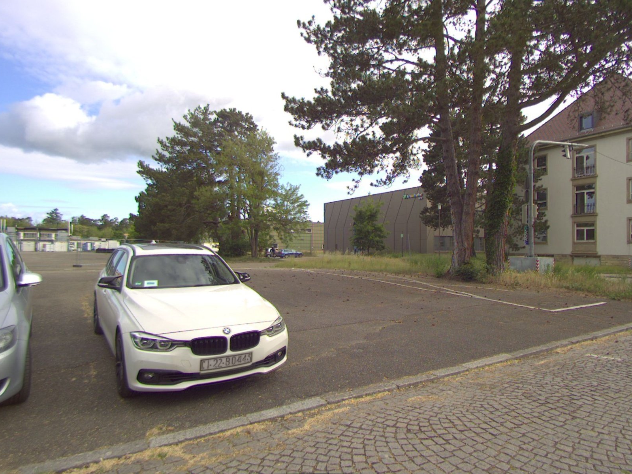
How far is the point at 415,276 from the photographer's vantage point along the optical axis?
1636cm

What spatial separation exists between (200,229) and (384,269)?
4241 centimetres

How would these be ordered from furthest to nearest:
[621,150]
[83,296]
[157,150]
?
[157,150], [621,150], [83,296]

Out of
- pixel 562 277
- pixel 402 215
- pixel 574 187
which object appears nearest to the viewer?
pixel 562 277

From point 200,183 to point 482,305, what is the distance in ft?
142

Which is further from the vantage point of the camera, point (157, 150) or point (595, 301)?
point (157, 150)

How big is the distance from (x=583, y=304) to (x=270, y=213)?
1390 inches

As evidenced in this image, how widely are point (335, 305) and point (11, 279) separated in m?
6.34

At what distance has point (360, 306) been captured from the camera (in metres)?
9.09

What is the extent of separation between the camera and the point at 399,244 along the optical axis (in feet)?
194

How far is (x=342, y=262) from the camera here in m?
24.5

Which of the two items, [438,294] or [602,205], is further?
[602,205]

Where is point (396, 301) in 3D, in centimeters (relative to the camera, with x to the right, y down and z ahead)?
(206, 160, 992)

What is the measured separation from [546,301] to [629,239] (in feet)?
105

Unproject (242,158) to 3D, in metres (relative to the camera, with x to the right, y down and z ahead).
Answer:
(-7.76, -7.97, 41.24)

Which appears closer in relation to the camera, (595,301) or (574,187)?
(595,301)

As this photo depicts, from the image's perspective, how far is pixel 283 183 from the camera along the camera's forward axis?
42.8 m

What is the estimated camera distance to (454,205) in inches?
647

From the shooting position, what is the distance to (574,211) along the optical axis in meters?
38.2

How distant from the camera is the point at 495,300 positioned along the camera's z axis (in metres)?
10.4

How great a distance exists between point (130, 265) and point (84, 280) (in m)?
9.36

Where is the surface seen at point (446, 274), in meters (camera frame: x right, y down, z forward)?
(5.55, 1.53, 16.45)

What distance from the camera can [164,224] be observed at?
42.6 metres
